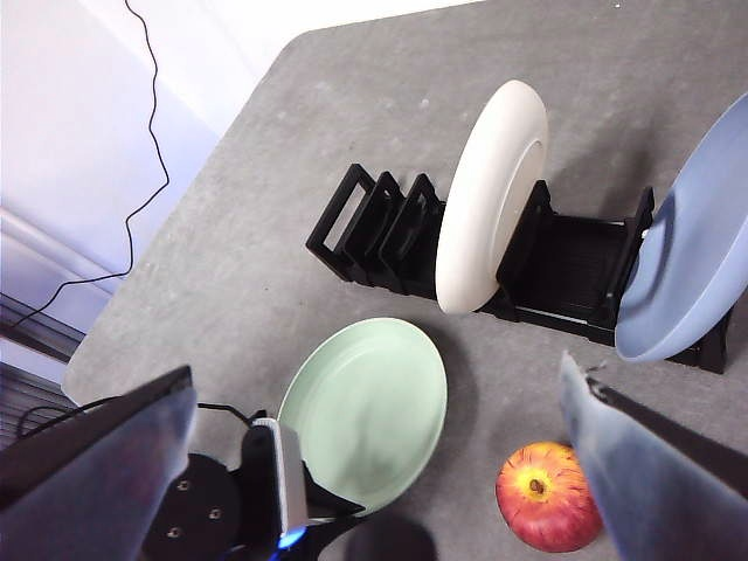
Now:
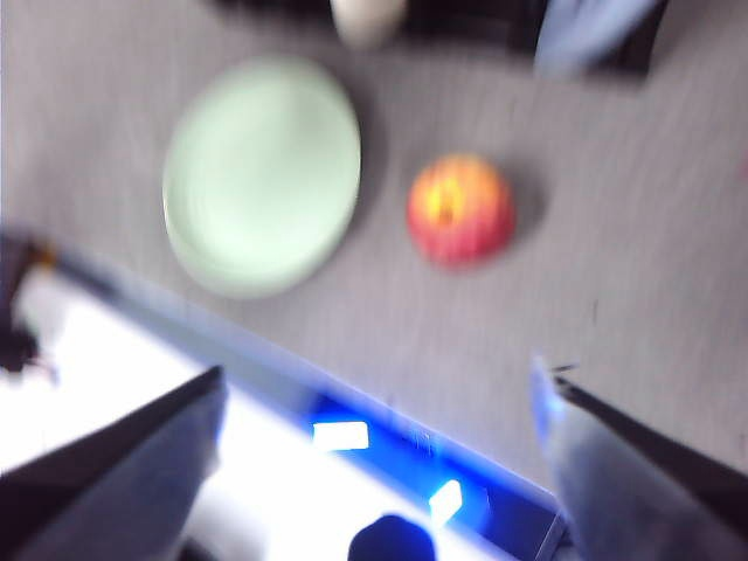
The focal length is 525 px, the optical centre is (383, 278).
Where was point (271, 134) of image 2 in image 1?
[370, 386]
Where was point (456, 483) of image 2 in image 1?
out of view
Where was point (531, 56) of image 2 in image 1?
[610, 343]
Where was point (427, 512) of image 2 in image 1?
out of view
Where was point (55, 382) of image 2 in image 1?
out of view
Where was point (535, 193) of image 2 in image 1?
hidden
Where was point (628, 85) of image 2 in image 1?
[706, 378]
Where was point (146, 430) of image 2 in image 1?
on the gripper
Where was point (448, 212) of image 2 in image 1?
[537, 492]
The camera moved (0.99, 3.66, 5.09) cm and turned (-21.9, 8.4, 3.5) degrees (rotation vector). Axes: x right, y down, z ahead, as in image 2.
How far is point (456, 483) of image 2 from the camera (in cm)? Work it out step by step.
In image 1: out of view, so can't triangulate
Depth ≈ 37.9 cm
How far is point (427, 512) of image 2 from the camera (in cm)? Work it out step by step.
In image 1: out of view, so can't triangulate
Depth ≈ 38.5 cm
